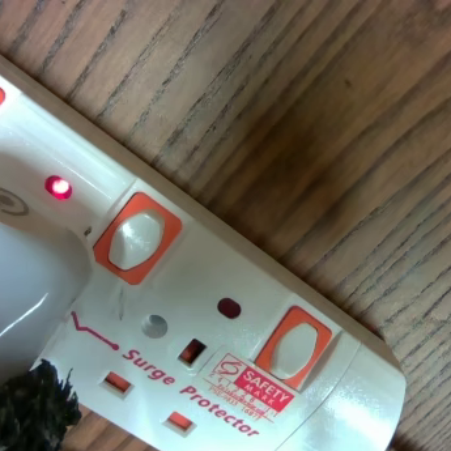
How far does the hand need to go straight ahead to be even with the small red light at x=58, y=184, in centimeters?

3.3 cm along the approach axis.

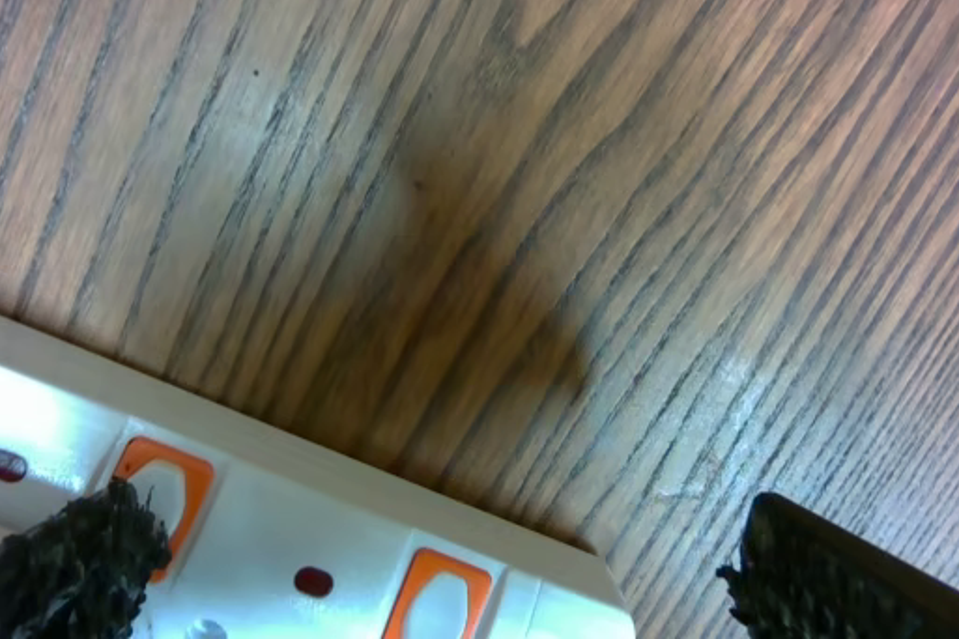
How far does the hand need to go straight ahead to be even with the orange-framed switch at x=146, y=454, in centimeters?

1.2 cm along the approach axis.

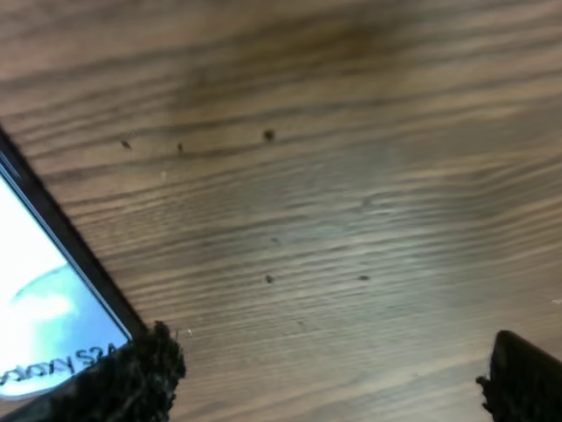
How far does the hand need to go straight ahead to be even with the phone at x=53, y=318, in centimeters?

4.1 cm along the approach axis.

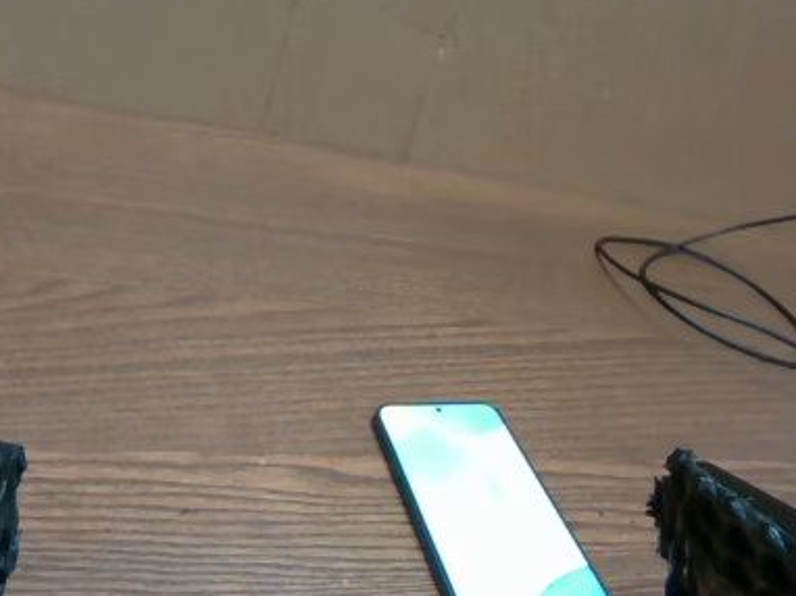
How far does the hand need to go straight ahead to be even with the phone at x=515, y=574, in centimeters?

12.8 cm along the approach axis.

